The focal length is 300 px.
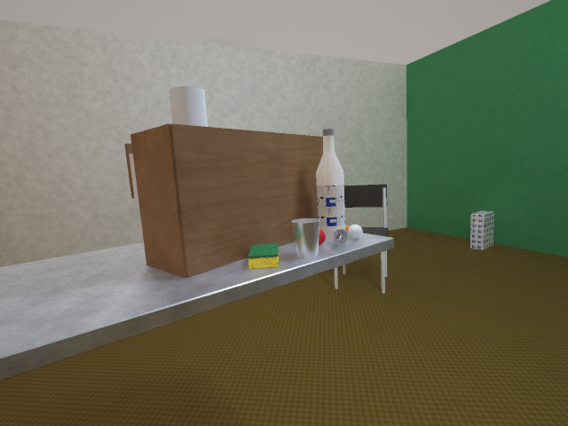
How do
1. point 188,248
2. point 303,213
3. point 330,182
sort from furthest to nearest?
point 303,213 > point 330,182 > point 188,248

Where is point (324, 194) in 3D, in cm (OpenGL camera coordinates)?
(10.9, 4.9, -82.0)

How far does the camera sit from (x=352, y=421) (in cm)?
122.7

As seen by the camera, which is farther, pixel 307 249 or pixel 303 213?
pixel 303 213

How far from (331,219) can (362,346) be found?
1217mm

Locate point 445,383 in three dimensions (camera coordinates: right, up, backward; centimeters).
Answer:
(74.5, -79.0, -140.3)

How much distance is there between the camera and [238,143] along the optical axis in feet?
2.217

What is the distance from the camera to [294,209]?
837 millimetres

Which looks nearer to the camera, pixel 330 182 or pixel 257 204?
pixel 257 204

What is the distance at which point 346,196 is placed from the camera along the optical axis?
282.3 centimetres

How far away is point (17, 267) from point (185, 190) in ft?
1.728

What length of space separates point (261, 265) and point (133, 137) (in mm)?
388

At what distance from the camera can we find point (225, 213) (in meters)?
0.658

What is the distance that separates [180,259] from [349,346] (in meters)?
1.449

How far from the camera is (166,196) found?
23.45 inches

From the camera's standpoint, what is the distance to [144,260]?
0.742 meters

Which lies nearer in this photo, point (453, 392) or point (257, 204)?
point (257, 204)

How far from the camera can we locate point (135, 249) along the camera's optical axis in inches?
33.93

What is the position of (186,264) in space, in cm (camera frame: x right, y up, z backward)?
(-18.9, -10.1, -59.1)

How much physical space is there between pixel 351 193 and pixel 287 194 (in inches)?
82.06

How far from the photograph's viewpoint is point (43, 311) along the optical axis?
478mm

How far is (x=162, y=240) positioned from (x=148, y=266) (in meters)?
0.102

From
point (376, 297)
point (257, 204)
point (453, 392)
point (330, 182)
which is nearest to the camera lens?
point (257, 204)
